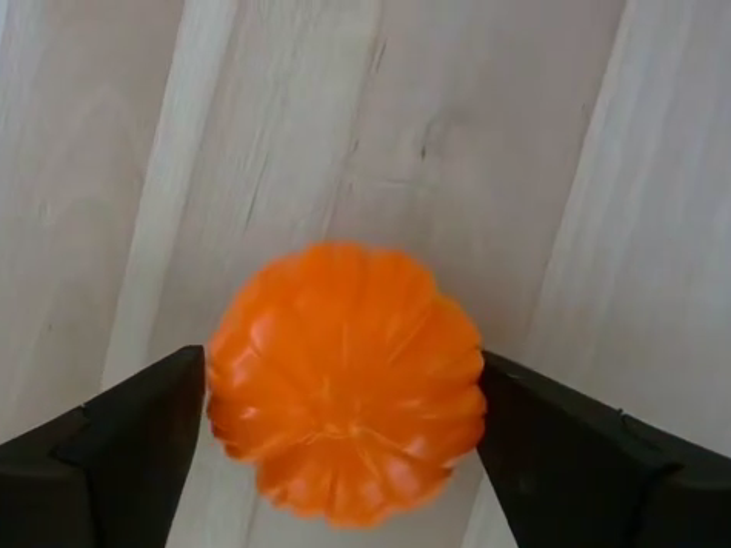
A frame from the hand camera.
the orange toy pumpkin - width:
5 cm
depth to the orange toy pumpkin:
9 cm
